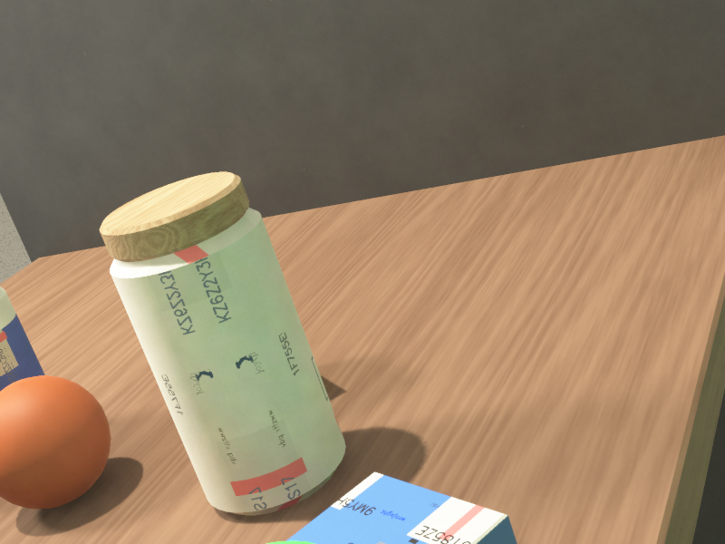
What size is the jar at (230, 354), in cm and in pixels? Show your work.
Actual size ≈ 15.0 cm
Edge pixels: (163, 187), (290, 505)
Size in the image = √((290 - 163)² + (505 - 187)²) = 342 px
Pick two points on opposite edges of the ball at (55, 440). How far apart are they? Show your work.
Actual size ≈ 6.4 cm
Edge pixels: (55, 376), (55, 507)
Size in the image = 507 - 376 = 131 px
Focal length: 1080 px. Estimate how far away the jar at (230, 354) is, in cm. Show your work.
Distance from the camera = focal length × actual size / size in the image = 1080 × 15.0 / 342 = 47.4 cm
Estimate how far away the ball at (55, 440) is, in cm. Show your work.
Distance from the camera = focal length × actual size / size in the image = 1080 × 6.4 / 131 = 52.8 cm
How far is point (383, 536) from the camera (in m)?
0.381
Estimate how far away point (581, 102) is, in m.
0.783
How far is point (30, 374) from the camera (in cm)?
59.4
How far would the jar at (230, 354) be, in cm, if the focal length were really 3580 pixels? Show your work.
Distance from the camera = focal length × actual size / size in the image = 3580 × 15.0 / 342 = 157.0 cm
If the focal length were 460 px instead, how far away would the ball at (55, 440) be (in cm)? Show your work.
Distance from the camera = focal length × actual size / size in the image = 460 × 6.4 / 131 = 22.5 cm
